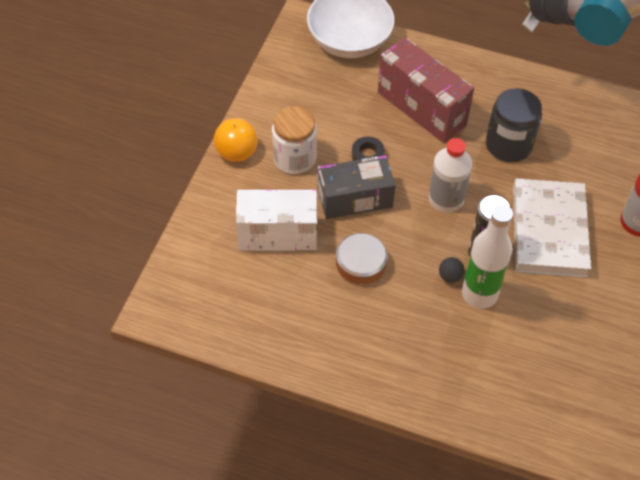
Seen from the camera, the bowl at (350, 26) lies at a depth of 205 centimeters.
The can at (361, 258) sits 172 centimeters from the camera.
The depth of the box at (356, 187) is 176 centimeters.
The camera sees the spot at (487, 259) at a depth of 159 centimeters.
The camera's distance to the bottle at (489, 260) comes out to 159 centimeters.
